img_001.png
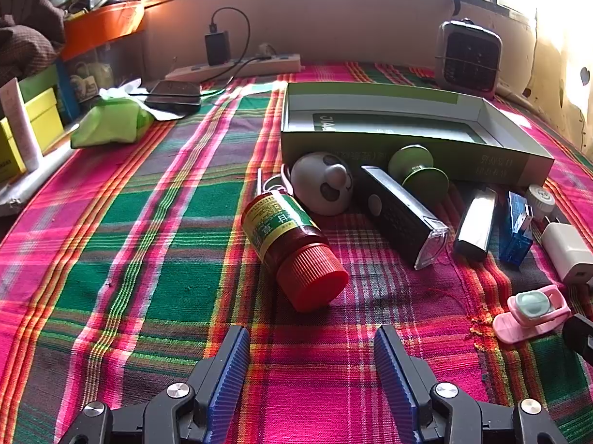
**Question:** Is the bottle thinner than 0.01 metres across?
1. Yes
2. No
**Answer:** 2. No

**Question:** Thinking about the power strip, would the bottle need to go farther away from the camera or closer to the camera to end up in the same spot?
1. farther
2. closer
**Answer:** 1. farther

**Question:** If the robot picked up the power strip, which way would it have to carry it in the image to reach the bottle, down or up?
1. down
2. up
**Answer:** 1. down

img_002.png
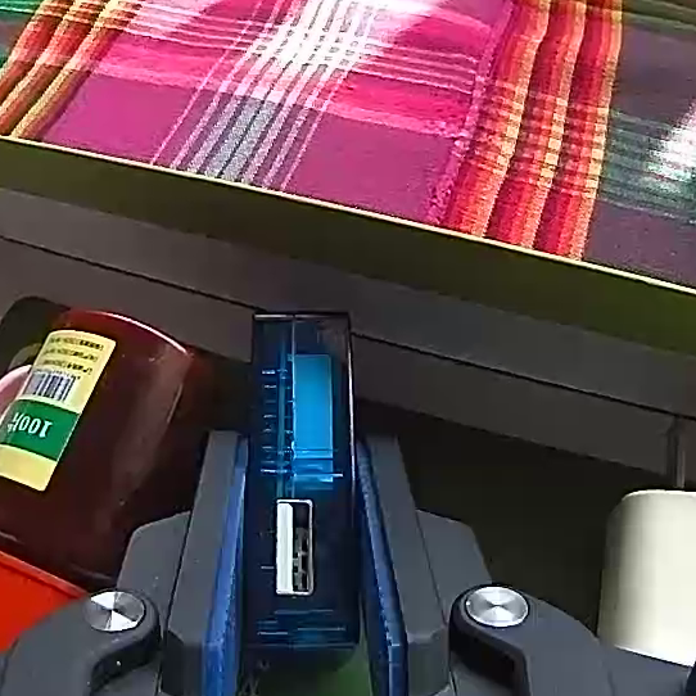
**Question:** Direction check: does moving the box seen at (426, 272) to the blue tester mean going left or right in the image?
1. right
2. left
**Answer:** 2. left

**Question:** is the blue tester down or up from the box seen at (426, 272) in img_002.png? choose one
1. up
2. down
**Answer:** 2. down

